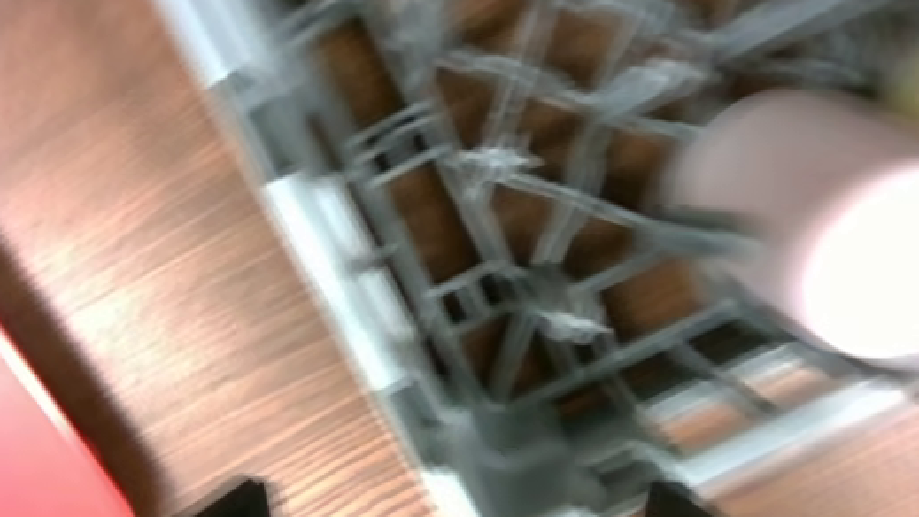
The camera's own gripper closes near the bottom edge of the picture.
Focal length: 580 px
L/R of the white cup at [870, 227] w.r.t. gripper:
right
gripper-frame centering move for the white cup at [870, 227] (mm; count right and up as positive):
(102, 28)
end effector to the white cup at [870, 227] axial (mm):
64
